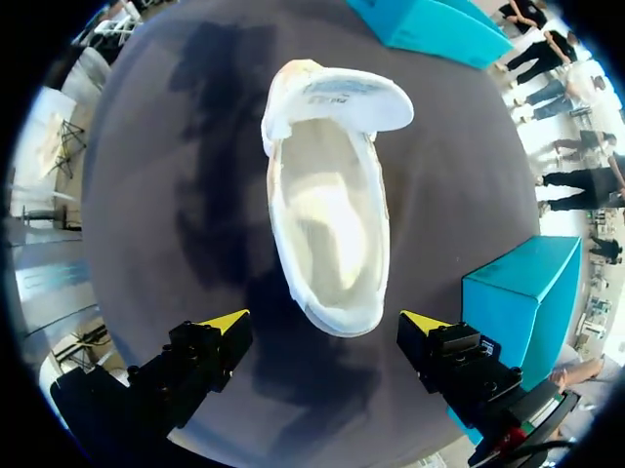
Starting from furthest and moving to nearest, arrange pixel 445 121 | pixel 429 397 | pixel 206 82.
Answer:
pixel 429 397
pixel 445 121
pixel 206 82

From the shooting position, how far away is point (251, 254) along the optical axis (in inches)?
8.81

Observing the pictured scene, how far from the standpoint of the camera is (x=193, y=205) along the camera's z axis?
0.212 metres

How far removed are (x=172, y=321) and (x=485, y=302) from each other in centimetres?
43.7

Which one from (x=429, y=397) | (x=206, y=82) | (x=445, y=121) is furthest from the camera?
(x=429, y=397)

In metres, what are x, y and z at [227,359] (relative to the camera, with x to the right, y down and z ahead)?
(-0.048, 0.058, 0.079)

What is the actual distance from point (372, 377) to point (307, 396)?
10.2 cm

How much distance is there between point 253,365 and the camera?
0.230 m

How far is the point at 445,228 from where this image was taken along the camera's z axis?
251 mm

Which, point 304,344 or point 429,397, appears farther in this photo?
point 429,397

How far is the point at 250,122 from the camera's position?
8.45 inches

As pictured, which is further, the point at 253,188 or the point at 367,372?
the point at 367,372

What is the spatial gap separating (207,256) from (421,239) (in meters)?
0.268

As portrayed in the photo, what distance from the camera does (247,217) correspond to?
221mm

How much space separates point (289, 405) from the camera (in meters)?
0.239

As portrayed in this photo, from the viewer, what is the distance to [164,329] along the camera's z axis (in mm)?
211

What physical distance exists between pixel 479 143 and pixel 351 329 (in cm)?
36.2

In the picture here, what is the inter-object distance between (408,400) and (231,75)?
1.992 feet

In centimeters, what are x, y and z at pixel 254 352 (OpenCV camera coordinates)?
(-9.4, 14.9, 22.9)

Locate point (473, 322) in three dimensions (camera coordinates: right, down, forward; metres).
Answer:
(0.224, 0.126, 0.236)

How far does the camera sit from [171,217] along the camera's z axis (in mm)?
209

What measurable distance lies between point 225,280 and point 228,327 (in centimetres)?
15.3
